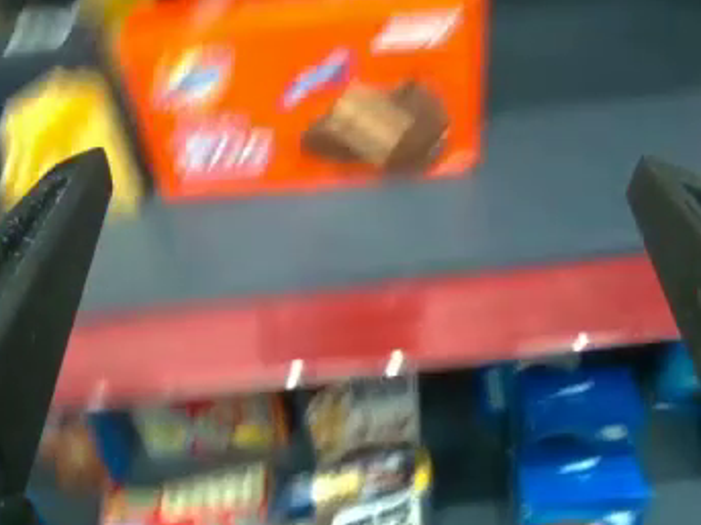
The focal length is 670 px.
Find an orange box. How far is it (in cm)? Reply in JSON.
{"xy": [305, 84], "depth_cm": 32.6}
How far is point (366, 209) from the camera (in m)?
0.34
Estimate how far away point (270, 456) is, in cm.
67.9
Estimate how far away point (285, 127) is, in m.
0.34
